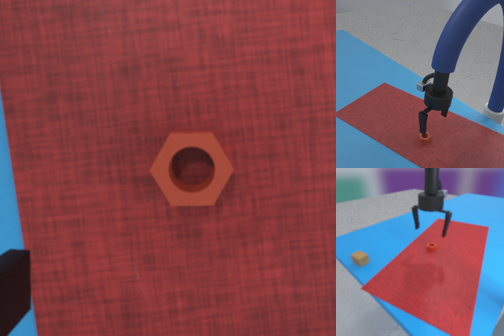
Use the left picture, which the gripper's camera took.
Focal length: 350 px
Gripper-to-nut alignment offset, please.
Just 0.9cm left and 1.4cm up.
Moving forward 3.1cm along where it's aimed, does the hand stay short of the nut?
yes
